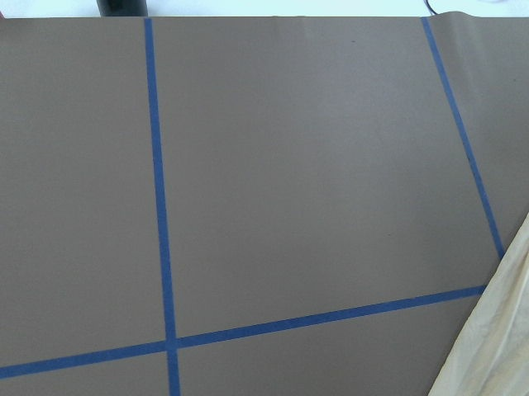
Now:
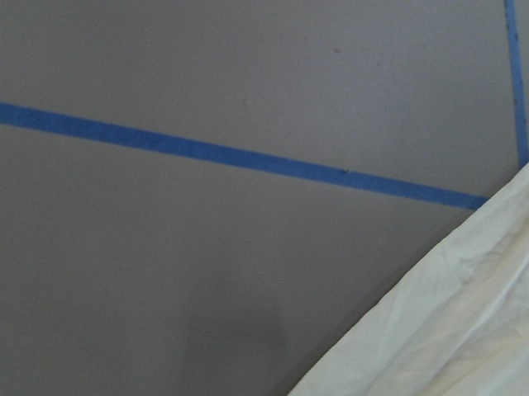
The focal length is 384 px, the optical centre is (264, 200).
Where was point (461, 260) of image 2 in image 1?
[480, 326]
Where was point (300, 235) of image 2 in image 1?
[399, 339]
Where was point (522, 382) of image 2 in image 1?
[527, 380]
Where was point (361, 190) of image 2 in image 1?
[421, 305]
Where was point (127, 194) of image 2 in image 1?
[322, 345]
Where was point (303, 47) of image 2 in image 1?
[371, 239]
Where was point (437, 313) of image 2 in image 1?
[475, 357]
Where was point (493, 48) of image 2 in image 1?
[467, 192]
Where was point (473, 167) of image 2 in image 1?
[473, 270]
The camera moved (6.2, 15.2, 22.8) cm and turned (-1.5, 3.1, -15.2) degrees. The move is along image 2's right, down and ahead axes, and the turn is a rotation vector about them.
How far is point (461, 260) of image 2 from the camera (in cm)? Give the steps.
Same point in image 1: (480, 326)
Lens distortion: small
Corrected for the turn = (480, 326) rotated by (1.5, -3.1, 15.2) degrees = (414, 360)
Shift in y = 360 - 260 = 100 px
Pixels from centre = 360 - 200 = 160 px
Depth = (focal length × move down - pixels from centre × move ahead) / shift = (384 × 15.2 - 160 × 22.8) / 100 = (5836.8 - 3648) / 100 = 2188.8 / 100 = 21.9 cm
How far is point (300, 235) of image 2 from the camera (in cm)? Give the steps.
Same point in image 1: (399, 339)
Lens distortion: small
Corrected for the turn = (399, 339) rotated by (1.5, -3.1, 15.2) degrees = (337, 353)
Shift in y = 353 - 235 = 118 px
Pixels from centre = 353 - 200 = 153 px
Depth = (focal length × move down - pixels from centre × move ahead) / shift = (384 × 15.2 - 153 × 22.8) / 118 = (5836.8 - 3488.4) / 118 = 2348.4 / 118 = 19.9 cm
